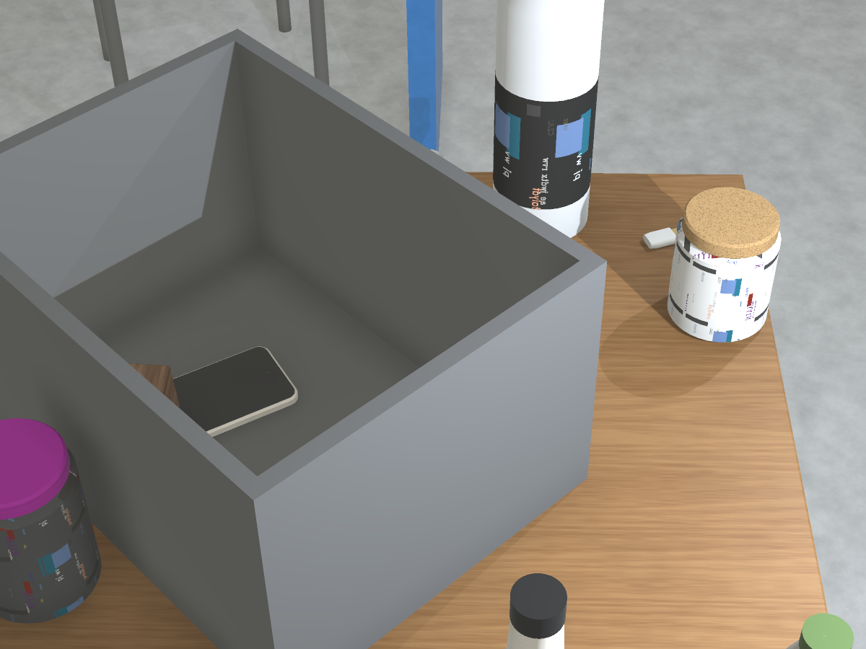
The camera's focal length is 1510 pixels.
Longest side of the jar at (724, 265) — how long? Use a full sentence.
The physical length of the jar at (724, 265) comes to roughly 0.13 meters.
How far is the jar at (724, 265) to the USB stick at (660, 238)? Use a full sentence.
The segment joining the jar at (724, 265) and the USB stick at (660, 238) has a length of 0.16 meters.
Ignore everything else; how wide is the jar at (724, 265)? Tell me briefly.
In reality, the jar at (724, 265) is 0.08 meters wide.
